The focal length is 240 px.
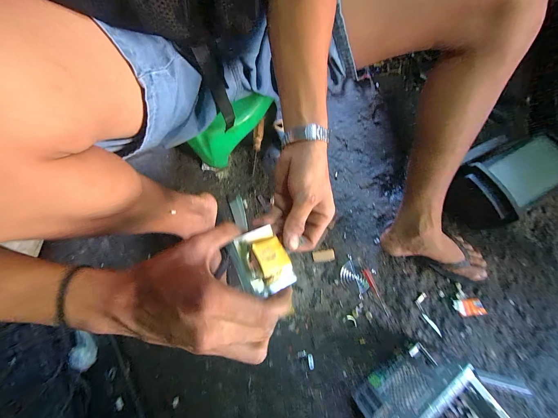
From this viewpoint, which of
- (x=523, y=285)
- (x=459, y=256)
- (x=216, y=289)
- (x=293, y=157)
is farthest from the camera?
(x=523, y=285)

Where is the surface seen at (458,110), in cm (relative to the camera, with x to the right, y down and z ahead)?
(29.7, -16.3, 40.2)

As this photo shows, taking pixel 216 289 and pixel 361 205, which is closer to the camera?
pixel 216 289

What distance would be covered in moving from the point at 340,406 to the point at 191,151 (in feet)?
2.30

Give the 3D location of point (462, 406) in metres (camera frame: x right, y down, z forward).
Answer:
(0.387, 0.417, 0.514)

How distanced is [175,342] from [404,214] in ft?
1.64

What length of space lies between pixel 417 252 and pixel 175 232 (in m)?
0.51

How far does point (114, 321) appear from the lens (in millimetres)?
195

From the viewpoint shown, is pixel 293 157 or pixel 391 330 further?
pixel 391 330

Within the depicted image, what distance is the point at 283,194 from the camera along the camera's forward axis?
12.73 inches

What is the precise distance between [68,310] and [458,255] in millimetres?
653

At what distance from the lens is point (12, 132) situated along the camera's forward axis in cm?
15.0

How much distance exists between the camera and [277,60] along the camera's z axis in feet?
1.03

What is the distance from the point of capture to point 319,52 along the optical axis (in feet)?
0.97

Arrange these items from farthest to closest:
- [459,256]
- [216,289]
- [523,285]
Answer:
[523,285] → [459,256] → [216,289]

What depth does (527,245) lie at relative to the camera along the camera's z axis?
2.080 feet

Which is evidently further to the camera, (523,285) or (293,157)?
(523,285)

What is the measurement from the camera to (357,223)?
2.027 ft

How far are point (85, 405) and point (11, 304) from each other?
0.49 meters

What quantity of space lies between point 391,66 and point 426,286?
0.59 meters

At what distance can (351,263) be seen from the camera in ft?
1.95

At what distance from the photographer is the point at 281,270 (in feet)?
0.81

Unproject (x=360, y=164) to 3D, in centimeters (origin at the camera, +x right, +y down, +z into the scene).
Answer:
(21.9, -11.9, 65.2)
